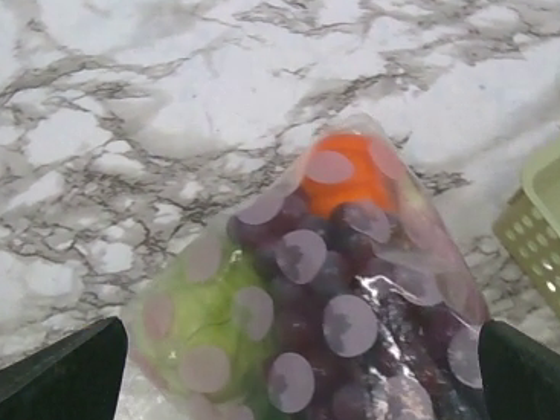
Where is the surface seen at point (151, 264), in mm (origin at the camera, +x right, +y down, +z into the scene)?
(-86, 38, 412)

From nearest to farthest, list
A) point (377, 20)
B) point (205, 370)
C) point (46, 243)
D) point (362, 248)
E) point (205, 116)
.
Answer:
point (362, 248) < point (205, 370) < point (46, 243) < point (205, 116) < point (377, 20)

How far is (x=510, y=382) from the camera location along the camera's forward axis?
0.12m

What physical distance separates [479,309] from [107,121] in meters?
0.30

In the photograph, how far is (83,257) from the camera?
412mm

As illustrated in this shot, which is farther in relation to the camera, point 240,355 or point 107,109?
point 107,109

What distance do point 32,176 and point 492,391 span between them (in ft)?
1.23

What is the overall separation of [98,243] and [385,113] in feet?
0.75

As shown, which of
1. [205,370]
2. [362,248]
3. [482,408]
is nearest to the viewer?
[482,408]

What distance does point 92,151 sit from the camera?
0.44 metres

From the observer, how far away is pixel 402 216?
1.000 ft

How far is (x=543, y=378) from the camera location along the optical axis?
0.10 m

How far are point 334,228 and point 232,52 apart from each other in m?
0.24

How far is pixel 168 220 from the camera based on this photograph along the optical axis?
0.42m

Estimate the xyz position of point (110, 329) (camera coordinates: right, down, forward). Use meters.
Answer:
(-0.040, 0.028, 0.143)

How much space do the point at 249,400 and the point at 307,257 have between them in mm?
72

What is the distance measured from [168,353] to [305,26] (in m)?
0.29

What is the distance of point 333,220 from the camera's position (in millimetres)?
278

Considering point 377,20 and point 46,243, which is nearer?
point 46,243

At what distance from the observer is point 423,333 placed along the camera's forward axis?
0.24m

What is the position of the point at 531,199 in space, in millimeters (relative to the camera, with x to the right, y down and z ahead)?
(149, -6, 345)

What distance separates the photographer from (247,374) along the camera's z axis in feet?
0.91

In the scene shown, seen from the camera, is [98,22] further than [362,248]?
Yes
